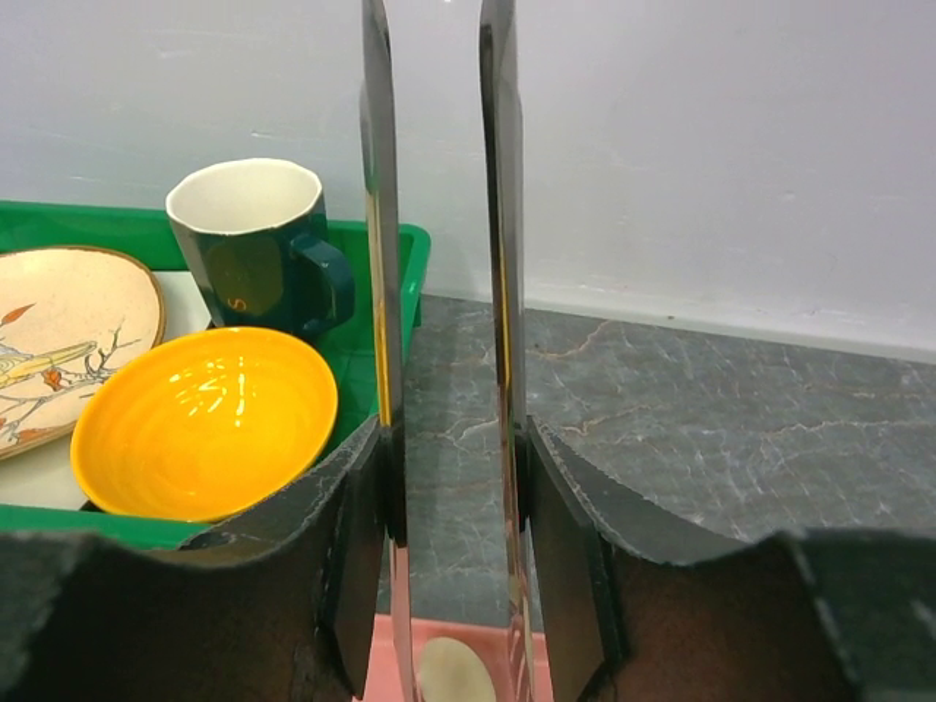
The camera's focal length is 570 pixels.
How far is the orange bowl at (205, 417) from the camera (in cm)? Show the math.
Actual span ≈ 12.5 cm
Opposite edges: (76, 424), (334, 424)
Apparent span = 334 - 76 = 258 px
Distance = focal length × actual span / apparent span = 570 × 12.5 / 258 = 27.6 cm
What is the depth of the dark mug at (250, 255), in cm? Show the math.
Actual span ≈ 7.8 cm
Opposite edges: (193, 275), (326, 229)
Apparent span = √((326 - 193)² + (275 - 229)²) = 141 px
Distance = focal length × actual span / apparent span = 570 × 7.8 / 141 = 31.5 cm
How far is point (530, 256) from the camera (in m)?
0.44
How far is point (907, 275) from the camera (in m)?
0.40
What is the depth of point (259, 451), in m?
0.30
